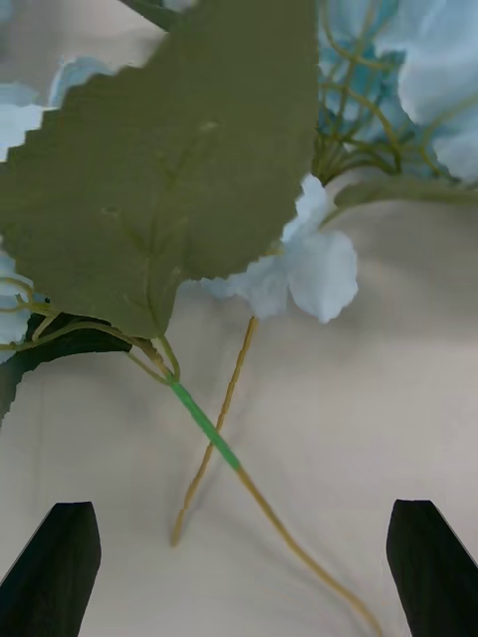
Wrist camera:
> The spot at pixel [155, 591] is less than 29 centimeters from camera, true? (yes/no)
Yes.
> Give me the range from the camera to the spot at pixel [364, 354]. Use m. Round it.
0.19 meters.
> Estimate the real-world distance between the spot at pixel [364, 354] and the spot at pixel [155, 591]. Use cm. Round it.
17 centimeters.
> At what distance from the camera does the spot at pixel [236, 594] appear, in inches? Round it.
8 inches.
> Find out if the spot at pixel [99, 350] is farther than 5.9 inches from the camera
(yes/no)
Yes.
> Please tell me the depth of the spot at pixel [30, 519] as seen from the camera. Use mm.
215 millimeters.
